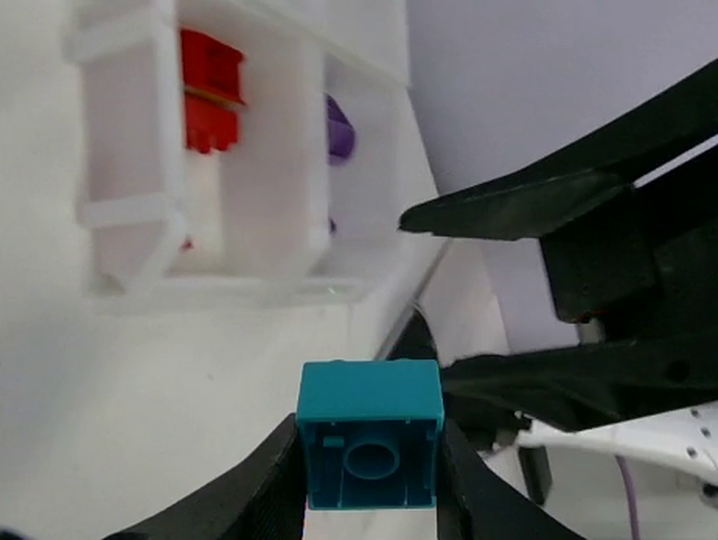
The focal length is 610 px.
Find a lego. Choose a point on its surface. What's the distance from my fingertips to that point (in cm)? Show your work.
Where the fingertips would meet: at (373, 425), depth ≈ 14.9 cm
Lego: at (370, 417), depth ≈ 12.4 cm
Forward = object depth - fingertip depth = 12.4 - 14.9 = -2.5 cm
Right of the fingertips ≈ 0.0 cm
Down from the fingertips ≈ -0.4 cm
Straight-line distance = √(forward² + right² + down²) = √((-2.5)² + 0.0² + (-0.4)²) = 2.5 cm
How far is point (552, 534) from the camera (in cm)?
8.1
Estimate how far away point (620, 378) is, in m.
0.195
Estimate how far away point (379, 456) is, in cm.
11.3
